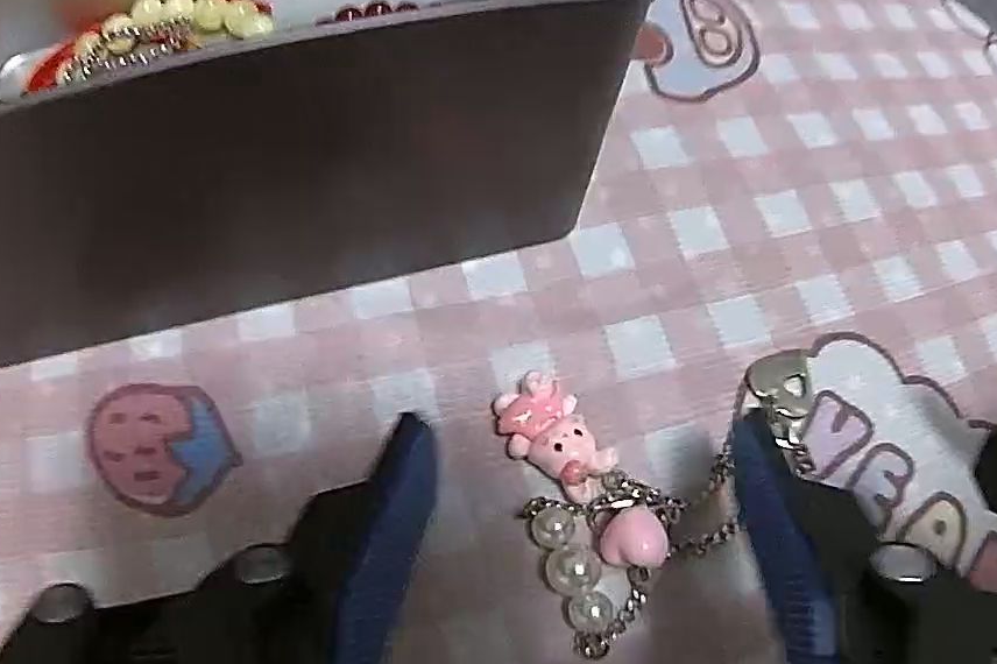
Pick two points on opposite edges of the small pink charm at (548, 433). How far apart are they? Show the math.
Actual span ≈ 2.2 cm
Opposite edges: (507, 394), (594, 476)
Span in the image = √((594 - 507)² + (476 - 394)²) = 120 px
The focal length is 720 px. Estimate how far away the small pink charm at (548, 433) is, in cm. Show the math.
Depth = focal length · actual span / span in the image = 720 · 2.2 / 120 = 13.2 cm
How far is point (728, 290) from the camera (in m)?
0.156
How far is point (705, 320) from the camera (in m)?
0.151
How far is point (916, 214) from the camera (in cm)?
18.2
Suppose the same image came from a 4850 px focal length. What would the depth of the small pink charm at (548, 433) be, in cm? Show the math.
Depth = focal length · actual span / span in the image = 4850 · 2.2 / 120 = 88.9 cm
